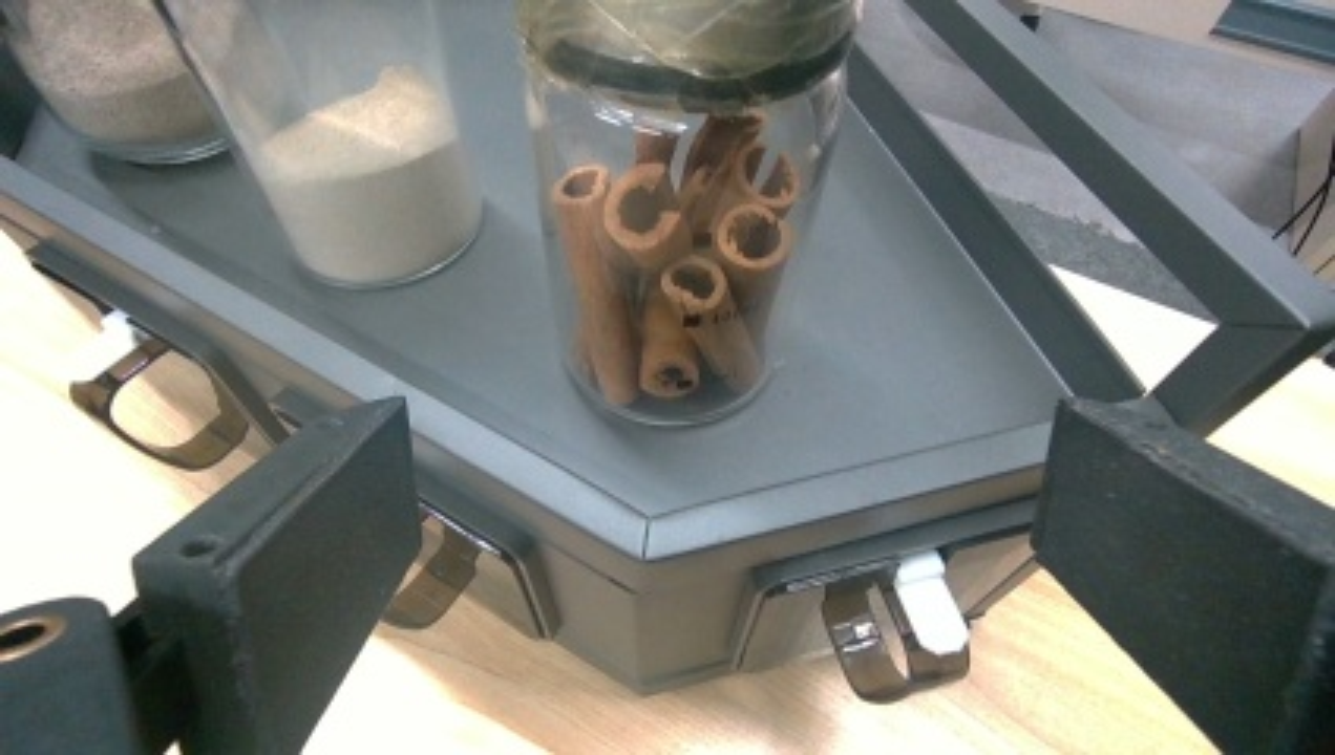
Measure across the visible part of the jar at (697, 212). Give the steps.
True size ~ 4.9 cm
Opposite edges: (543, 212), (813, 212)
Apparent size = 813 - 543 = 270 px
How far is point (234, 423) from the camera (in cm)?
22.4
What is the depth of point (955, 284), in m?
0.192
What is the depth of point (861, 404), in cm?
16.7
